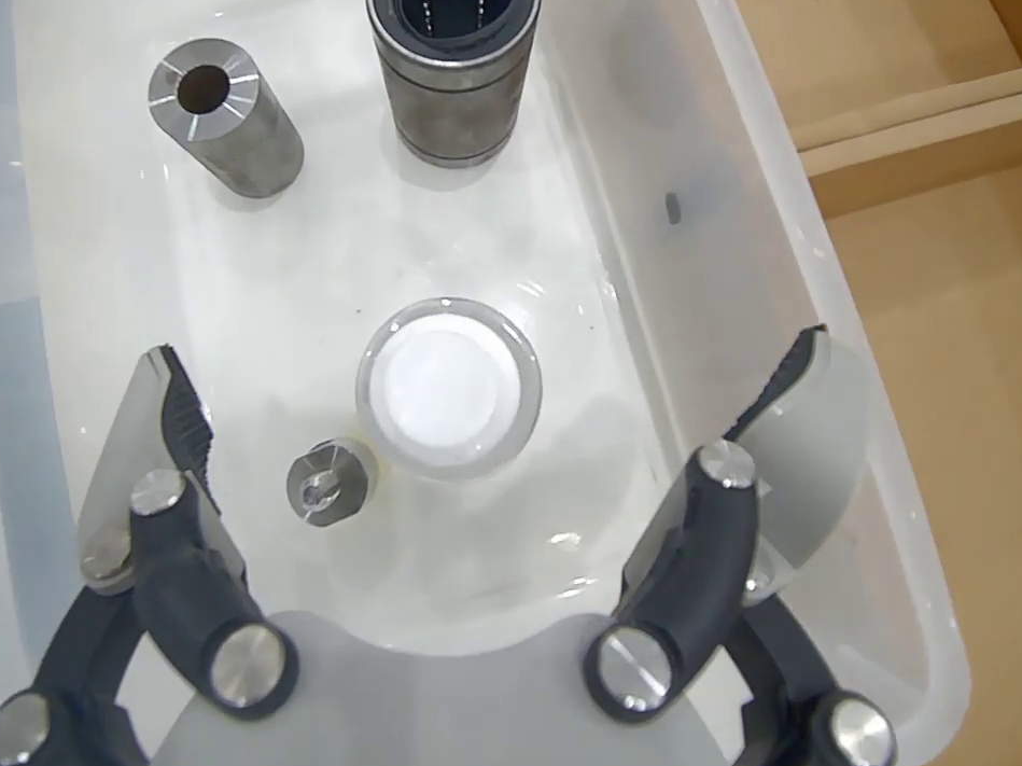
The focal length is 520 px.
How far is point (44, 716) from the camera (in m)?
0.06
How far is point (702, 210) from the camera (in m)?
0.14
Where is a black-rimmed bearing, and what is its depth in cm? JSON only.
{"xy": [451, 55], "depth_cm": 14.7}
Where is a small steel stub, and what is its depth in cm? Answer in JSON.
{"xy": [329, 482], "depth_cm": 15.0}
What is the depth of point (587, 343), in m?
0.20
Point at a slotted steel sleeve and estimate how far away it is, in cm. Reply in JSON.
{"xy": [225, 116], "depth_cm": 16.6}
